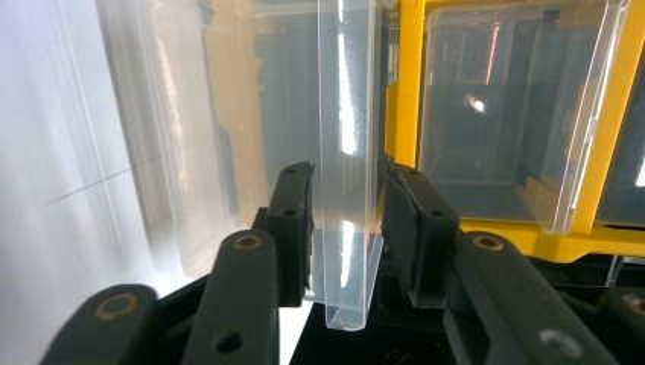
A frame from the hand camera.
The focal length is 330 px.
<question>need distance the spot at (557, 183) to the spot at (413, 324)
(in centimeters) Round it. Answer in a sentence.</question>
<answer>The direct distance between the spot at (557, 183) and the spot at (413, 324) works out to 115 centimeters.</answer>
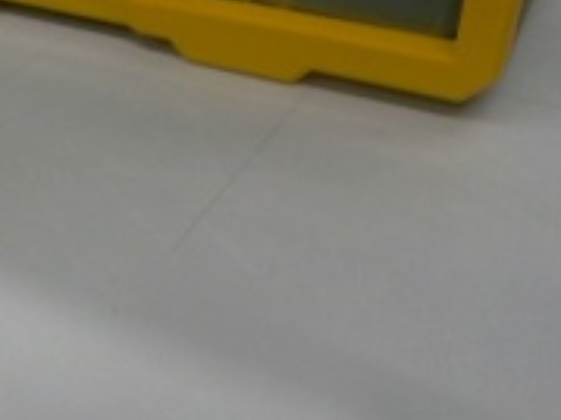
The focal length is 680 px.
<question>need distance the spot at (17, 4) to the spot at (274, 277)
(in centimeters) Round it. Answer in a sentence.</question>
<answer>The direct distance between the spot at (17, 4) and the spot at (274, 277) works out to 23 centimeters.</answer>
